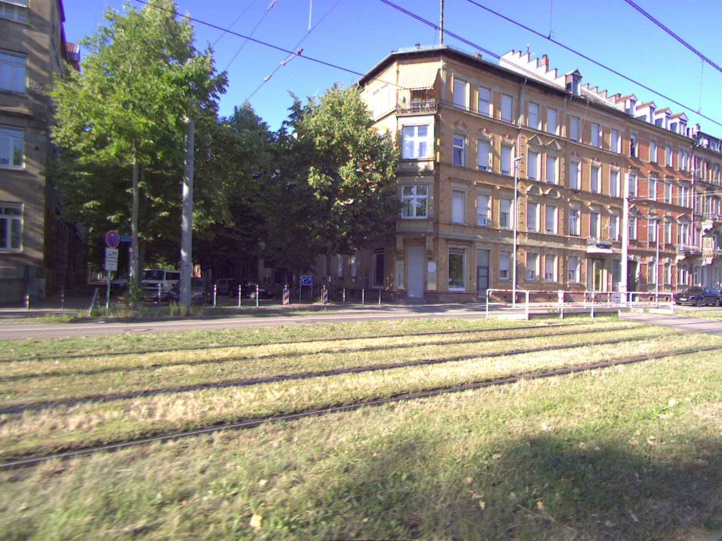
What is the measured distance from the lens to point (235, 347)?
7945 millimetres

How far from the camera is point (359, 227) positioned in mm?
25922

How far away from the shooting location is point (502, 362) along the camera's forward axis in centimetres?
688

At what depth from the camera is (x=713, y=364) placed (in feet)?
22.8

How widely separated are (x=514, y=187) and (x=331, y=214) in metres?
15.8

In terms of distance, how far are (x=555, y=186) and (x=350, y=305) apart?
70.2 ft

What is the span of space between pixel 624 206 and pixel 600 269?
654 cm

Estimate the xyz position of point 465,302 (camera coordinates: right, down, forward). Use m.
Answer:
(6.58, 1.96, 27.70)

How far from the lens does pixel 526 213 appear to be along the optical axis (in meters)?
33.4

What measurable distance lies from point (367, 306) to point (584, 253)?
23041 mm

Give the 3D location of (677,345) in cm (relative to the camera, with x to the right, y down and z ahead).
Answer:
(668, 152, 923)

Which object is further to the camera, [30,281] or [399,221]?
[399,221]

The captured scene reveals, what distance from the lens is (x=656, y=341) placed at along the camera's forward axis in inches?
386

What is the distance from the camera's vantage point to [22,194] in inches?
990

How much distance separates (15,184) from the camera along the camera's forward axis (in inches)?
983

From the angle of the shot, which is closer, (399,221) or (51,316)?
(51,316)

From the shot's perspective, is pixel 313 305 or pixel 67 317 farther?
pixel 313 305

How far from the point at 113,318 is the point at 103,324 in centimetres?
187

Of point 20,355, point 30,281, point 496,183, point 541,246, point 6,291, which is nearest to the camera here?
point 20,355

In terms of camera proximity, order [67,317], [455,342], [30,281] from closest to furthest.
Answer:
[455,342], [67,317], [30,281]

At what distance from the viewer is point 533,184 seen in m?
33.2

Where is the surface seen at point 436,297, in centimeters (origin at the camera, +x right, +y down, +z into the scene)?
(497, 169, 2897)

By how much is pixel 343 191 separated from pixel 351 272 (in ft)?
36.5
